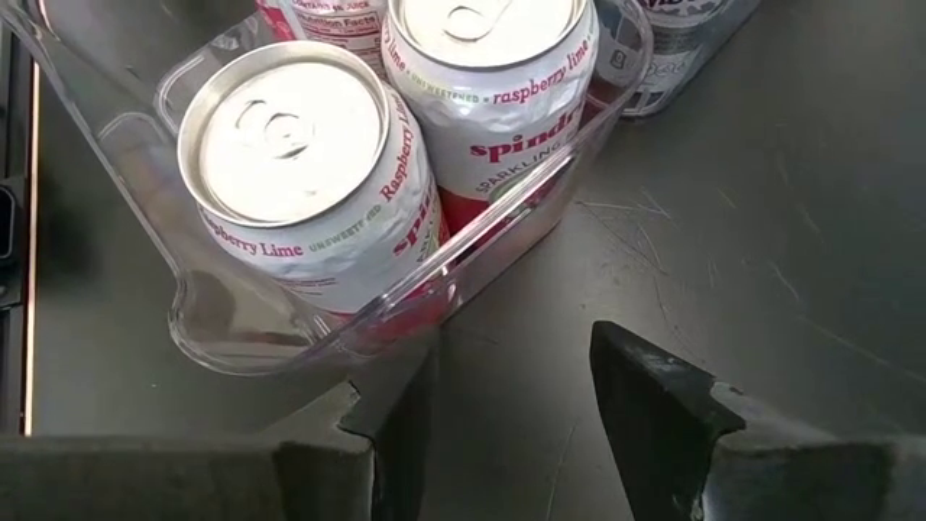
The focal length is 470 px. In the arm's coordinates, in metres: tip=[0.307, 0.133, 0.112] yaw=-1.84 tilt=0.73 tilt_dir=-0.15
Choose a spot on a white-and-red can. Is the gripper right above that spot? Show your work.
White-and-red can: pixel (310, 181)
Where the gripper would land: (520, 392)
Error right in the image ~ -0.047 m
Error up in the image ~ 0.037 m
Image right, in the arm's axes = (cos(yaw), sin(yaw)) = (cos(-1.84), sin(-1.84)) = (-0.266, -0.964)
Image up, in the arm's axes = (-sin(yaw), cos(yaw)) = (0.964, -0.266)
Move = error right * image right + error up * image up = -0.047 * (-0.266, -0.964) + 0.037 * (0.964, -0.266) = (0.048, 0.035) m
New position = tip + move = (0.307, 0.133) + (0.048, 0.035) = (0.355, 0.168) m
Length of the move = sqrt(0.048**2 + 0.035**2) = 0.059 m
Lined up (within 0.02 m)? 0.059 >= 0.02, so no
